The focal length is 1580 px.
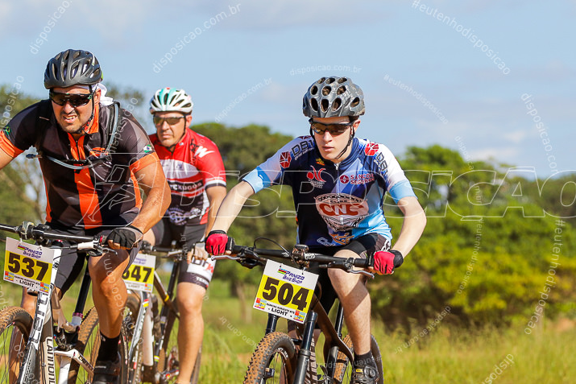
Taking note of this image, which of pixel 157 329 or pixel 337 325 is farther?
pixel 157 329

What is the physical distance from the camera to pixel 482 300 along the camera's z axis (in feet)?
129

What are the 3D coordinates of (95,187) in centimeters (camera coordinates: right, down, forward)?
(-121, -2, 994)

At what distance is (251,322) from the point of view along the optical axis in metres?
66.7

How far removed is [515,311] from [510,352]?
2138 centimetres

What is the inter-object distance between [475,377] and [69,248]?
10070 millimetres

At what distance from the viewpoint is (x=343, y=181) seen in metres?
9.14

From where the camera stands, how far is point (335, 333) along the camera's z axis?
29.2 ft

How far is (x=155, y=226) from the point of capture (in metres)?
13.0

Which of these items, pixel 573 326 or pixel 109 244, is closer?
pixel 109 244

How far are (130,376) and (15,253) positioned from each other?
89.1 inches

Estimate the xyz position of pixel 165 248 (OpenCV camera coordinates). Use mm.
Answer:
(-916, 422, 11860)

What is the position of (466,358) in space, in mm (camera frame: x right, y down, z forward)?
(2163, 2018, 19059)

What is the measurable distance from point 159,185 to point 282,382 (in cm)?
171

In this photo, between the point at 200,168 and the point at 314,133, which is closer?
the point at 314,133

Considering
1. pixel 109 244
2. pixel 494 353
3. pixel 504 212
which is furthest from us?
pixel 504 212

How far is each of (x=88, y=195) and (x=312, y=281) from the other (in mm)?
2166

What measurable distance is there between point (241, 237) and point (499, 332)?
34.6m

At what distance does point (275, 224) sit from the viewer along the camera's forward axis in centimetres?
7009

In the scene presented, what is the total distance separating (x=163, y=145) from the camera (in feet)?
42.2

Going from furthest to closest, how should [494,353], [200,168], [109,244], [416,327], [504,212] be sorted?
[504,212] → [416,327] → [494,353] → [200,168] → [109,244]

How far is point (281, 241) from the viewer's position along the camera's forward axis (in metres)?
69.6

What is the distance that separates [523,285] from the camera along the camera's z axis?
41.0 meters
